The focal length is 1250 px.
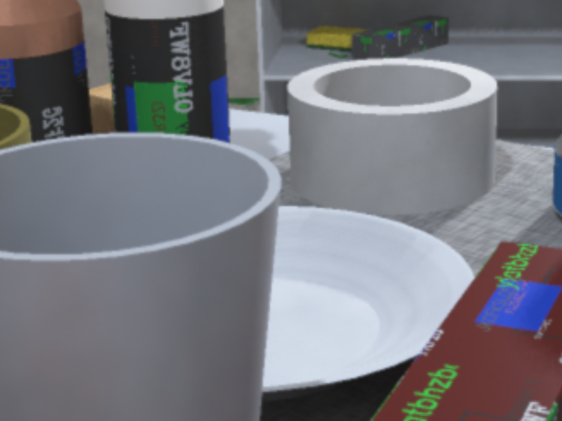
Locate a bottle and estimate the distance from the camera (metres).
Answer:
(165,12), 0.545 metres

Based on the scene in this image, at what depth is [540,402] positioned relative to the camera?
1.099ft

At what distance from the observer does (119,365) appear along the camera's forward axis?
0.269 meters

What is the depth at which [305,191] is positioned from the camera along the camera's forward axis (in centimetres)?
58.8

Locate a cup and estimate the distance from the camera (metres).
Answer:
(109, 349), 0.267 metres

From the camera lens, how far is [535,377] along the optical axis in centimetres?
34.8

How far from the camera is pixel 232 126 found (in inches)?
27.75

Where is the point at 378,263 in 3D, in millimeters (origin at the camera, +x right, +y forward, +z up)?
(38, 485, -21)

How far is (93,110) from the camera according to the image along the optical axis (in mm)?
636

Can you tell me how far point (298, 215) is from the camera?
51.6 centimetres

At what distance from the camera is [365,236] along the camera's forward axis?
49.9 cm
